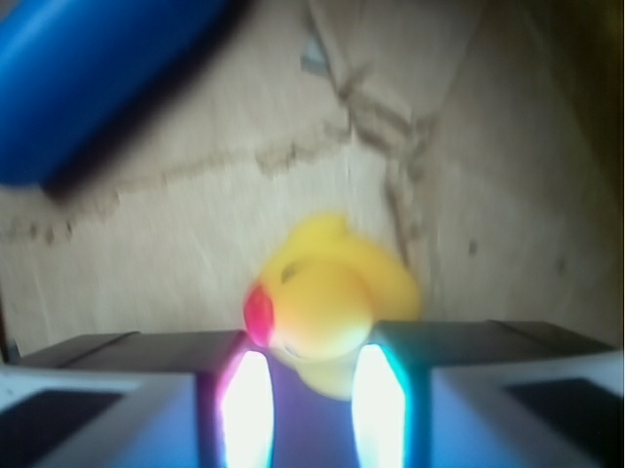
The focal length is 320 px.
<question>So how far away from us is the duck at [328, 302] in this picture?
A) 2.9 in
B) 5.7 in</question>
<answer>A)</answer>
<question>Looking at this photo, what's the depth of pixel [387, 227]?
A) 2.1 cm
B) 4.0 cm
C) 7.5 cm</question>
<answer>C)</answer>
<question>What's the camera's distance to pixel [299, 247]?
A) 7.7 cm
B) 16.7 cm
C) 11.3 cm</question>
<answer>A)</answer>
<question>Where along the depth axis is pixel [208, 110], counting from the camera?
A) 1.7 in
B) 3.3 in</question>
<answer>B)</answer>
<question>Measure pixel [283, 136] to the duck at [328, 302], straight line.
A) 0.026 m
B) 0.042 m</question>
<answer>B)</answer>
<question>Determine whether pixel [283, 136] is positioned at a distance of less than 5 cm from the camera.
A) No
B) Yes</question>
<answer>A)</answer>
